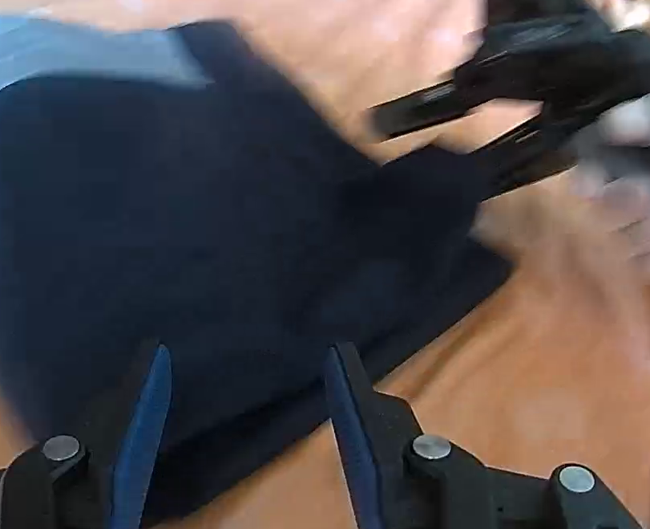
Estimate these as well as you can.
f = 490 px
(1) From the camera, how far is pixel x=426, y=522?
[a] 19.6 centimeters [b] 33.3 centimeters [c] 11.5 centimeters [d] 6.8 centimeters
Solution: d
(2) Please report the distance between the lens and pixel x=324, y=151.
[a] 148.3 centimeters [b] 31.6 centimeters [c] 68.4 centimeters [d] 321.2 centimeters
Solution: b
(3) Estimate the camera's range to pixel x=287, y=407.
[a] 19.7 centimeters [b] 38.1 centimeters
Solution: a
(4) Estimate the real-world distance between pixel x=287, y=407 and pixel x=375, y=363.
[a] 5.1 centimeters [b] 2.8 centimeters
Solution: a
